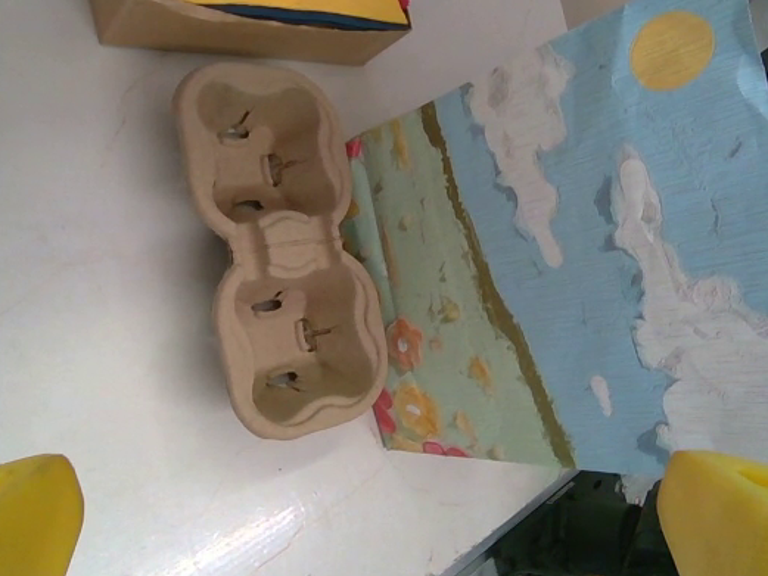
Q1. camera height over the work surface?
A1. The camera is 0.321 m above the work surface.

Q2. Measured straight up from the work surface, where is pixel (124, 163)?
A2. Measured up from the work surface, pixel (124, 163) is at 0.000 m.

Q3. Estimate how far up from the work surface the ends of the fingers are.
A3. To bring its tips level with the work surface, the hand must descend 0.246 m.

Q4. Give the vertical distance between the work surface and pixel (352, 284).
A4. Measured up from the work surface, pixel (352, 284) is at 0.049 m.

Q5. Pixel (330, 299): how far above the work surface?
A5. Relative to the work surface, the height of pixel (330, 299) is 0.032 m.

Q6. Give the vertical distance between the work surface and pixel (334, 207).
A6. Relative to the work surface, the height of pixel (334, 207) is 0.049 m.

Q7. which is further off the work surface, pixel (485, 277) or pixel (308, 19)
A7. Of pixel (485, 277) and pixel (308, 19), pixel (485, 277) is higher.

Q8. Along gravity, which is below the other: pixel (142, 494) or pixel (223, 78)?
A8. Of pixel (142, 494) and pixel (223, 78), pixel (142, 494) is lower.

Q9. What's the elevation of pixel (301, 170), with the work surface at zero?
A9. Measured up from the work surface, pixel (301, 170) is at 0.029 m.

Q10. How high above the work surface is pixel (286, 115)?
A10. Measured up from the work surface, pixel (286, 115) is at 0.031 m.

